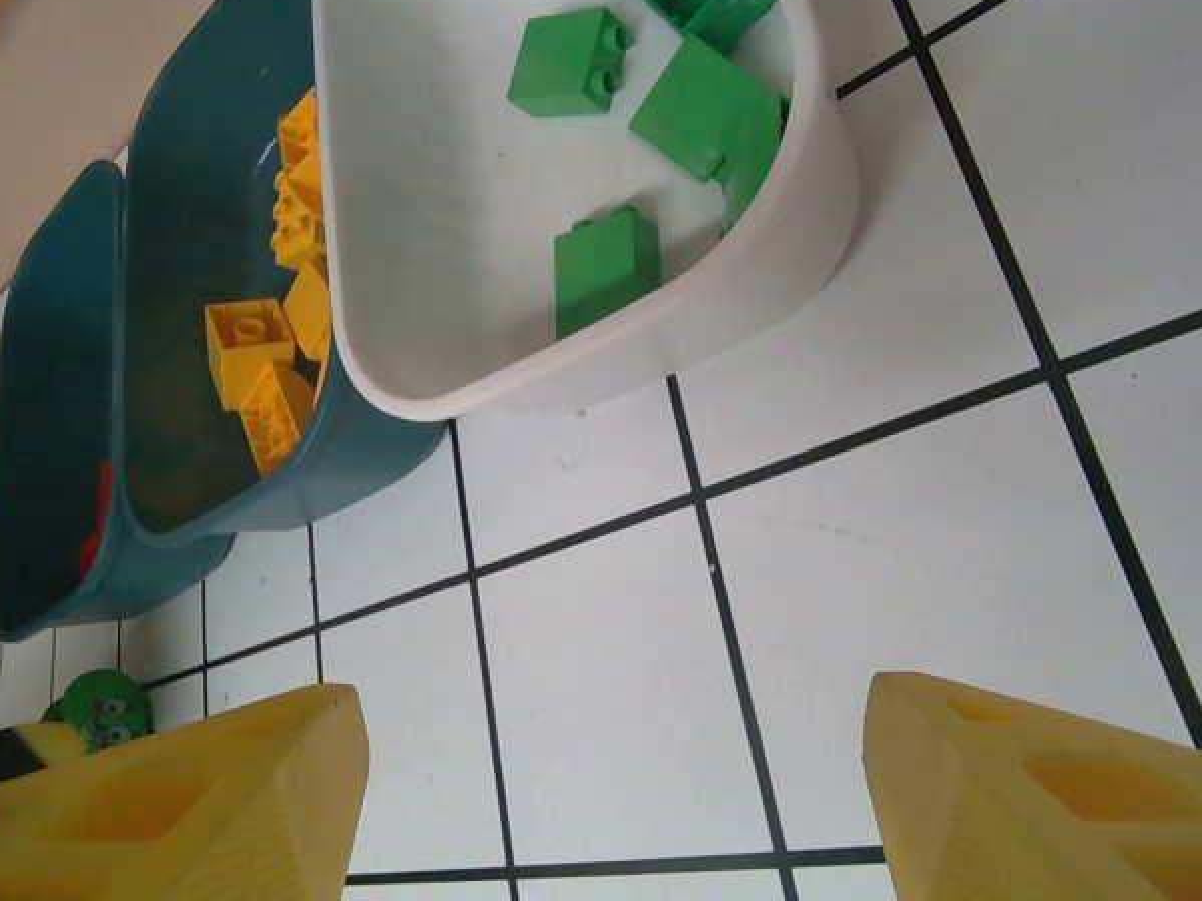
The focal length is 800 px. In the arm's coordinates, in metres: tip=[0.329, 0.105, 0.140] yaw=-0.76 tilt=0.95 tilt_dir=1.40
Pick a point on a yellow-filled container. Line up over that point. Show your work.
Yellow-filled container: at (215, 482)
Spot straight below the gripper: (939, 679)
Gap right in the picture ≈ -0.296 m
Gap up in the picture ≈ 0.087 m
Picture right, in the arm's axes = (cos(yaw), sin(yaw)) = (cos(-0.76), sin(-0.76)) = (0.725, -0.689)
Picture up, in the arm's axes = (-sin(yaw), cos(yaw)) = (0.689, 0.725)
Move = gap right * picture right + gap up * picture up = -0.296 * (0.725, -0.689) + 0.087 * (0.689, 0.725) = (-0.155, 0.267) m
Goal = tip + move = (0.329, 0.105) + (-0.155, 0.267) = (0.174, 0.372) m
Distance to move = sqrt((-0.155)^2 + 0.267^2) = 0.309 m
Lined up already (within 0.02 m)? 0.309 >= 0.02, so no
